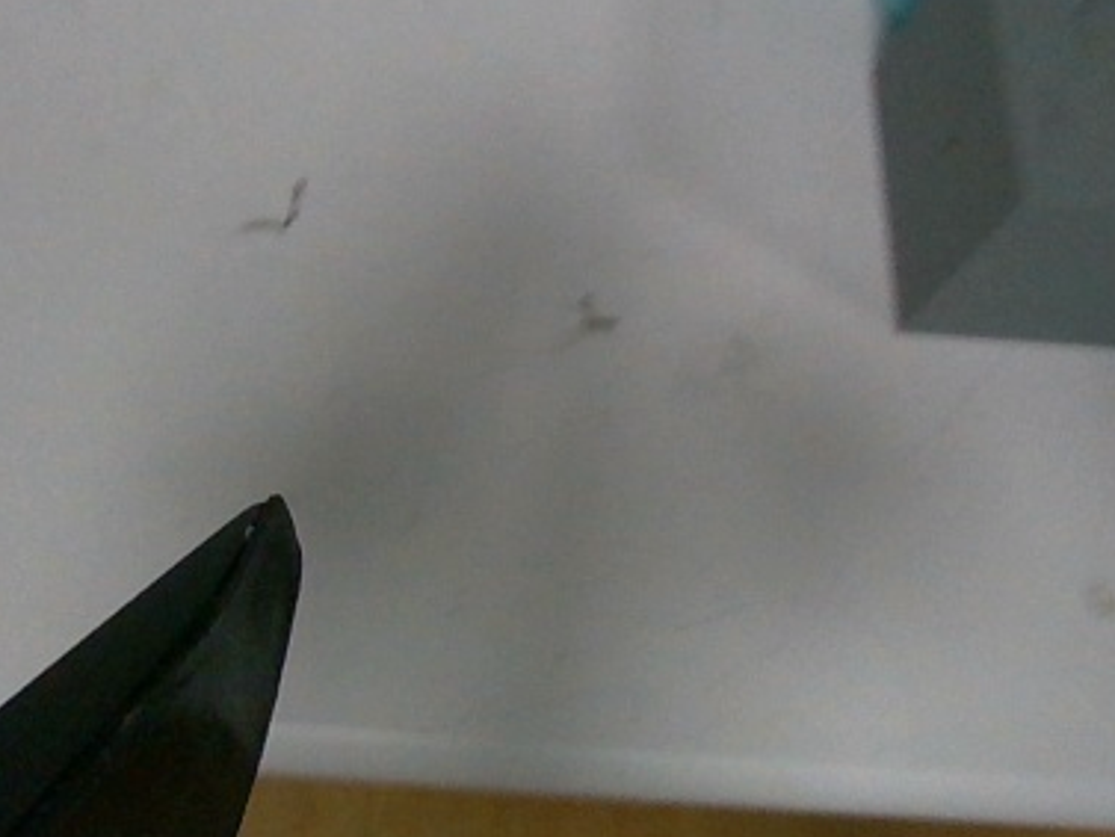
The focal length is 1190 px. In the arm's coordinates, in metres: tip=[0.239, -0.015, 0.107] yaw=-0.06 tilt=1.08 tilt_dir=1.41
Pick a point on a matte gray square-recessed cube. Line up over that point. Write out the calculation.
Matte gray square-recessed cube: pixel (1110, 152)
Spot straight below the gripper: (503, 801)
Gap right in the picture ≈ 0.124 m
Gap up in the picture ≈ 0.135 m
Picture right, in the arm's axes = (cos(yaw), sin(yaw)) = (cos(-0.06), sin(-0.06)) = (0.998, -0.060)
Picture up, in the arm's axes = (-sin(yaw), cos(yaw)) = (0.060, 0.998)
Move = gap right × picture right + gap up × picture up = 0.124 × (0.998, -0.060) + 0.135 × (0.060, 0.998) = (0.132, 0.127) m
Goal = tip + move = (0.239, -0.015) + (0.132, 0.127) = (0.371, 0.112) m
Distance to move = √(0.132² + 0.127²) = 0.183 m
Lined up to begin with (within 0.02 m)? 0.183 ≥ 0.02, so no
